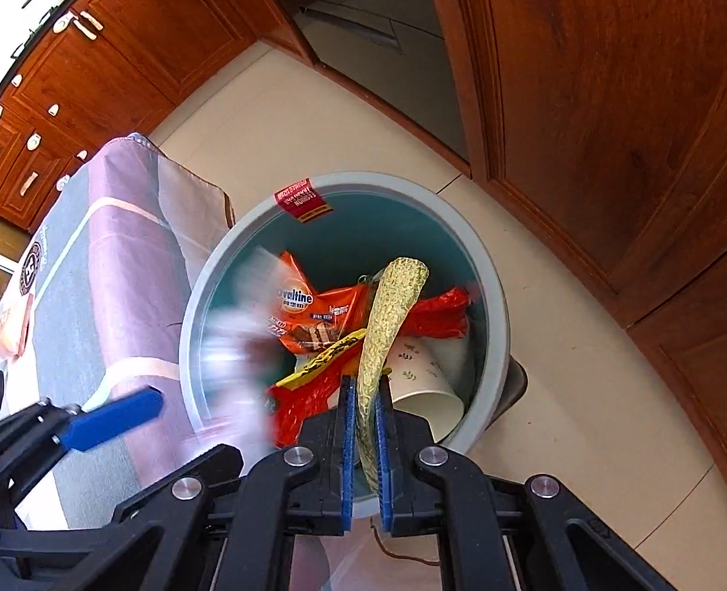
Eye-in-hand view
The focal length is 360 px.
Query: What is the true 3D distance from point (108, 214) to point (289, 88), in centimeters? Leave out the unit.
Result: 94.2
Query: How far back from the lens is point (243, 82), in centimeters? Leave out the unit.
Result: 114.8
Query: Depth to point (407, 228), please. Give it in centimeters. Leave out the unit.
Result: 26.5
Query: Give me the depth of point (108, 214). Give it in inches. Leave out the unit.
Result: 11.5
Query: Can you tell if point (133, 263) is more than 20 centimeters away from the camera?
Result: yes
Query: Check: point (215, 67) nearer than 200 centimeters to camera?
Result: yes
